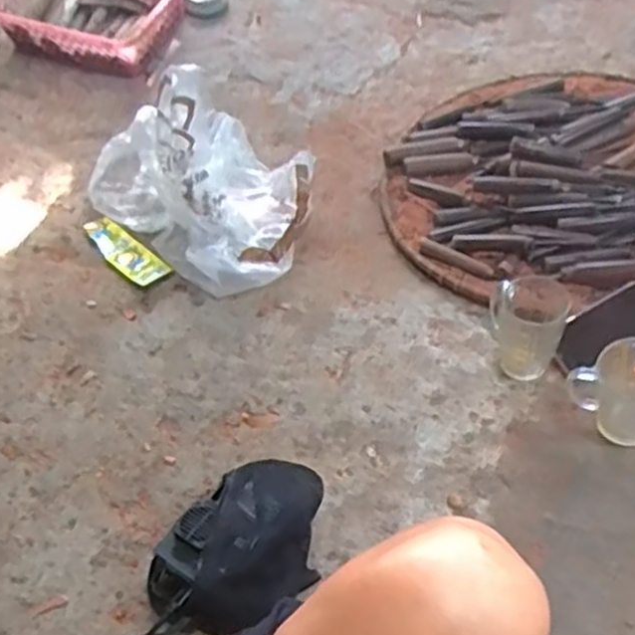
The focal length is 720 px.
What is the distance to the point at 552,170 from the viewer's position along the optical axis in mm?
1051

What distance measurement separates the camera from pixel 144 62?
131.0 cm

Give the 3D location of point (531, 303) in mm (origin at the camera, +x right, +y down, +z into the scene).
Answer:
(255, -15, 852)

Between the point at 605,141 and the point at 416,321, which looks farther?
the point at 605,141

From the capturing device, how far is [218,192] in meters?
1.060

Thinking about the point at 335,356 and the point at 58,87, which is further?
the point at 58,87

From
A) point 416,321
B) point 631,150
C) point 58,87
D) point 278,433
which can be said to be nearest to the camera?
point 278,433

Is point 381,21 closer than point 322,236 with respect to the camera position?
No

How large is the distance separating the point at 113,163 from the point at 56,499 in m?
0.526

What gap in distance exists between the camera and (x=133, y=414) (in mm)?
881

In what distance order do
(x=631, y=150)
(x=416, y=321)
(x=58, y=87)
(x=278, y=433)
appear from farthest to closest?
(x=58, y=87), (x=631, y=150), (x=416, y=321), (x=278, y=433)

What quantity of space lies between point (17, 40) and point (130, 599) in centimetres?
99.0

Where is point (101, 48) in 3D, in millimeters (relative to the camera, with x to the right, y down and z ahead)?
(-346, -423, 1265)

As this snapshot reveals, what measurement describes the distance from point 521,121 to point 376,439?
0.576m

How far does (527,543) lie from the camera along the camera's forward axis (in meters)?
0.730

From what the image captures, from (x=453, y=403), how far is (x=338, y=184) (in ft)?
1.428

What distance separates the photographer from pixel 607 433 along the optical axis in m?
0.810

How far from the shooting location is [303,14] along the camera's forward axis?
1.405 meters

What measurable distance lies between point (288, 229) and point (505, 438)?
41.3 cm

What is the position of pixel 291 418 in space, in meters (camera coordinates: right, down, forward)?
(-0.031, 0.126, 0.874)

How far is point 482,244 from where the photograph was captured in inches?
39.50

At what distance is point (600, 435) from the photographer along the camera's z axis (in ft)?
2.657

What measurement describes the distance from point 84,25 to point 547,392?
996 mm
